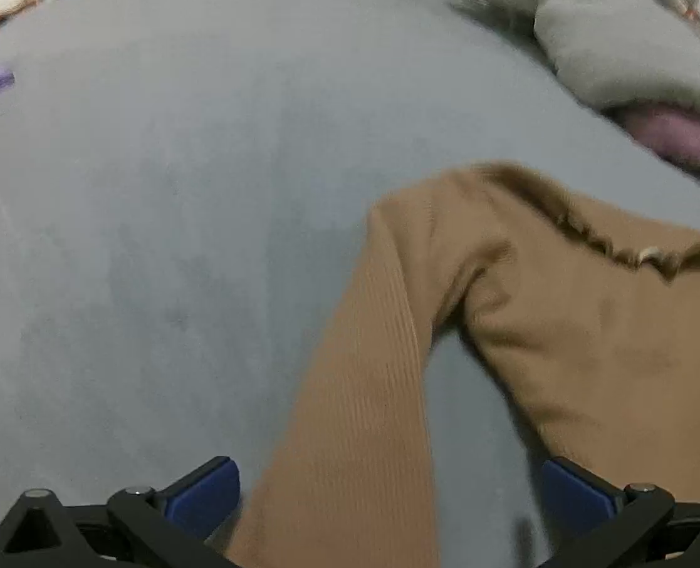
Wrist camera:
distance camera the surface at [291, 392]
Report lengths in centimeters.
17.9 cm.
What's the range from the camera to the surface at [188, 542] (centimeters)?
It's roughly 7.1 cm from the lens.
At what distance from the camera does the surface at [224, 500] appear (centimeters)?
I'd say 12.1 cm.
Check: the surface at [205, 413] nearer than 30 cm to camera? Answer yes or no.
Yes.
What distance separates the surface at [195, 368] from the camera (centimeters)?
The surface at [195, 368] sits about 17.8 cm away.
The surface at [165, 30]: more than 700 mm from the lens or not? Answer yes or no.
No.
